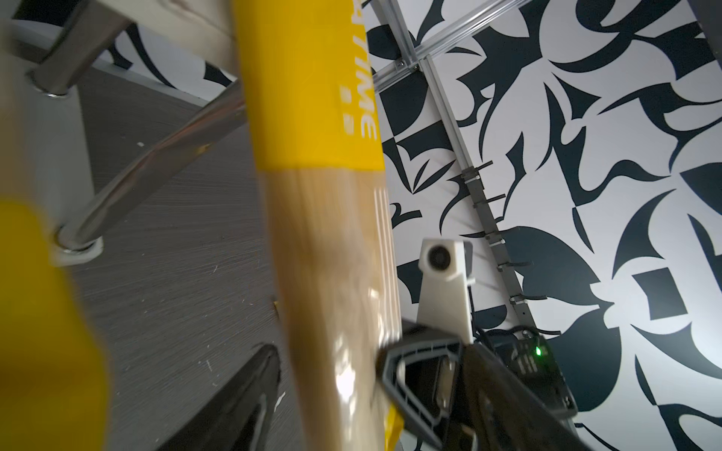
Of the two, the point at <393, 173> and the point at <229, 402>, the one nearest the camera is the point at <229, 402>.
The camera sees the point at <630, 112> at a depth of 0.535 m.
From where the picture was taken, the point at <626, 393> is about 0.556 m away.
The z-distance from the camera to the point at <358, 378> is 0.117 m.
